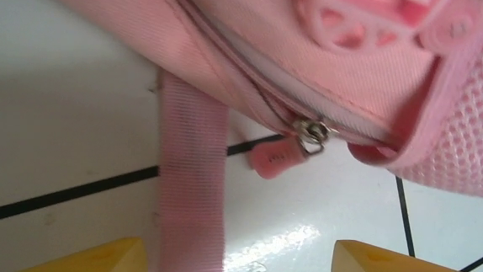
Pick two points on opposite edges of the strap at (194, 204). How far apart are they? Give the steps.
True size ≈ 2.4 cm
Endpoints: (160, 203), (222, 206)
Size in the image = √((222 - 160)² + (206 - 203)²) = 62 px
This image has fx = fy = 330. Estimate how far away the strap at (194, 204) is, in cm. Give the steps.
Depth = focal length · true size / size in the image = 330 · 2.4 / 62 = 12.8 cm
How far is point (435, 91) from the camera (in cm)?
7.2
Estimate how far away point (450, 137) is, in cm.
7.8
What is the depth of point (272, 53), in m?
0.076
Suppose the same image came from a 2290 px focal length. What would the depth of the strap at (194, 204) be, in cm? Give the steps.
Depth = focal length · true size / size in the image = 2290 · 2.4 / 62 = 88.6 cm
